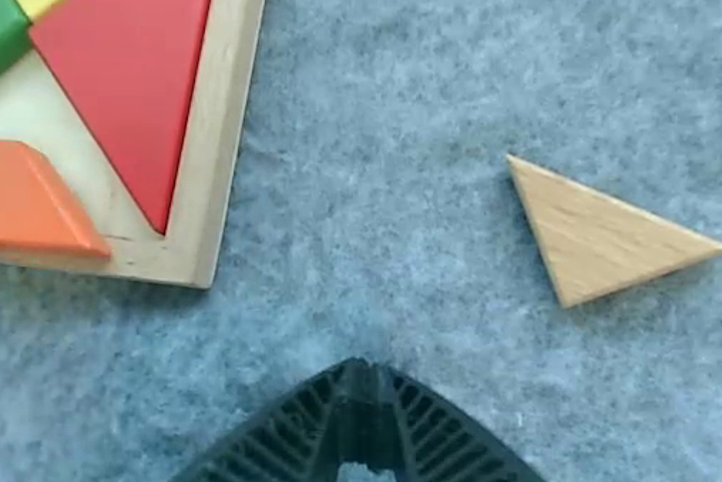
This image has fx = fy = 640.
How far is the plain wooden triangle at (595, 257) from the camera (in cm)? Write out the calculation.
Actual size ≈ 2.3 cm
Endpoints: (576, 305), (620, 199)
Apparent size = √((620 − 576)² + (305 − 199)²) = 115 px
Distance = focal length × actual size / apparent size = 640 × 2.3 / 115 = 12.8 cm
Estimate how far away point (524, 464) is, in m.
0.096
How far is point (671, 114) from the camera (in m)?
0.136
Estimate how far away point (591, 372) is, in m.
0.132
